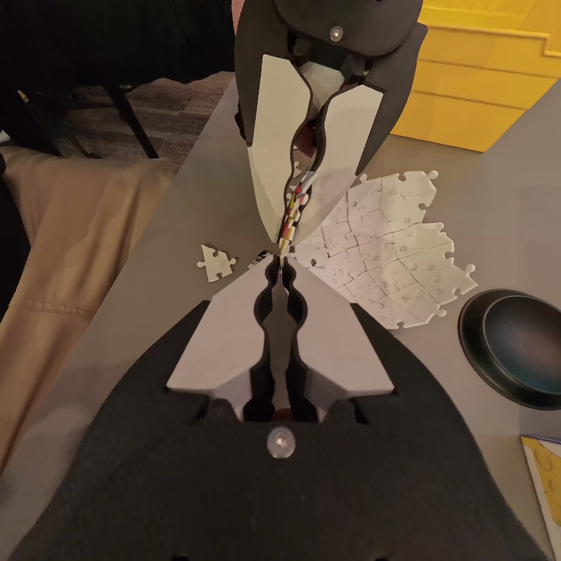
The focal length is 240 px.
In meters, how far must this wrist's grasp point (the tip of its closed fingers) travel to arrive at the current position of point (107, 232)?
0.231

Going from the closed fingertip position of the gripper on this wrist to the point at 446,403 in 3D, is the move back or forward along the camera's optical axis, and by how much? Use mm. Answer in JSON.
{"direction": "back", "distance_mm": 91}

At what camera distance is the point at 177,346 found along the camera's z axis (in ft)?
0.247

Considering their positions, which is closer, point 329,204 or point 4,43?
point 329,204

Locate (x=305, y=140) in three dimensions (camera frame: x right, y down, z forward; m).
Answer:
(0.019, -0.105, 0.177)

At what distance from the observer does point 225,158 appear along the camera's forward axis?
0.935 ft

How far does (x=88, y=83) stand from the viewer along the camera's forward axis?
0.783 feet

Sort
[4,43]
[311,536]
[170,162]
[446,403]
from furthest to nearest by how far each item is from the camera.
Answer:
[170,162] > [4,43] > [446,403] > [311,536]

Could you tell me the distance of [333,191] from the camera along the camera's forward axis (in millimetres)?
138

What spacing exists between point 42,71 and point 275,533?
0.380m

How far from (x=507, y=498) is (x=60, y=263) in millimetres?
411

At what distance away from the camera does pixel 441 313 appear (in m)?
0.173

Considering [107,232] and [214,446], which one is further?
[107,232]

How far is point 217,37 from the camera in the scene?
19.3cm

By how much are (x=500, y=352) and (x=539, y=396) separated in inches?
1.36

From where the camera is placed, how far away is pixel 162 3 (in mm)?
180

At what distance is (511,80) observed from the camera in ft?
0.681

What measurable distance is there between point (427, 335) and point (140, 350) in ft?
0.774

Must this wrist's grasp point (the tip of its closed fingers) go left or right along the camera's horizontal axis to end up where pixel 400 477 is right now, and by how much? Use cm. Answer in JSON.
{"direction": "right", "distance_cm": 2.2}

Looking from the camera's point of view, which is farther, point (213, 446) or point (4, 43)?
point (4, 43)

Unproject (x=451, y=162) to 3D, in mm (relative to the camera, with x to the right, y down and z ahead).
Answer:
(195, -135, 268)

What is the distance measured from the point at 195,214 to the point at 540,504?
0.344 m

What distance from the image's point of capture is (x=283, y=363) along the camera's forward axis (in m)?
0.188

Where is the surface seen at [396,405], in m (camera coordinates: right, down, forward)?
(0.030, 0.032, 0.060)

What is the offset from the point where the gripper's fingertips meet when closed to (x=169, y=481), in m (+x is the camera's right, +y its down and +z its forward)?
(-0.021, 0.052, -0.109)

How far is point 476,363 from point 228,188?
0.280m

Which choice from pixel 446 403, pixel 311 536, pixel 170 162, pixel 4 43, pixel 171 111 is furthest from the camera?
pixel 171 111
